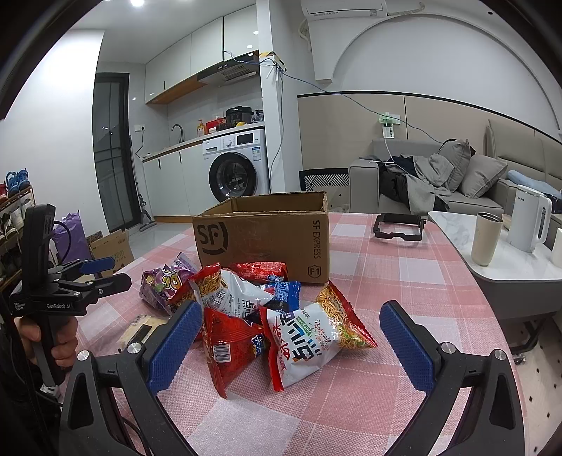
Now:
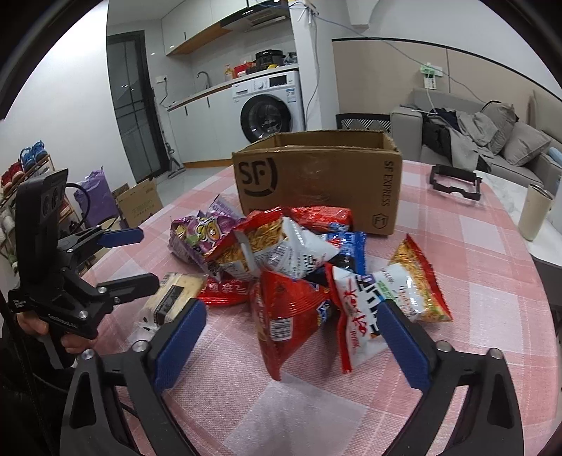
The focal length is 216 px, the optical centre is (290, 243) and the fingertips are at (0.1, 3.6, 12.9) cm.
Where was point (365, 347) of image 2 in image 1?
[291, 369]
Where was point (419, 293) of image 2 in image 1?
[333, 324]
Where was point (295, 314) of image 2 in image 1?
[231, 342]
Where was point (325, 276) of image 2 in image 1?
[259, 316]
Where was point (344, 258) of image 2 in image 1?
[279, 303]
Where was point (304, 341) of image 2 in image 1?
[245, 367]
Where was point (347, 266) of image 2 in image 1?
[281, 309]
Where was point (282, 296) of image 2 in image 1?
[219, 326]
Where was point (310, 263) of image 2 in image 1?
[247, 307]
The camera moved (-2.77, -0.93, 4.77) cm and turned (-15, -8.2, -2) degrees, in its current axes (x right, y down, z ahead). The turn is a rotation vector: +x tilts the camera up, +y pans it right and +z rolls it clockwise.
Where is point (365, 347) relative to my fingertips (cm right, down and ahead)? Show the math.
Match in image 1: (291, 369)
Lens distortion: too large to triangulate
Depth ≈ 12.0 cm
Right of the camera ≈ 4.8 cm
Down from the camera ≈ 6.6 cm
Offset = (right, down, depth) - fingertips = (4.8, 6.6, 12.0) - (0.1, 3.6, 12.9) = (4.7, 3.0, -0.9) cm
Would closing now pinch that exact spot? no
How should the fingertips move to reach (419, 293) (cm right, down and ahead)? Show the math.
Match in image 1: (333, 324)
Lens distortion: too large to triangulate
Depth ≈ 11.9 cm
Right of the camera ≈ 8.3 cm
Down from the camera ≈ 3.3 cm
Offset = (right, down, depth) - fingertips = (8.3, 3.3, 11.9) - (0.1, 3.6, 12.9) = (8.2, -0.3, -1.0) cm
Would closing now pinch that exact spot? no
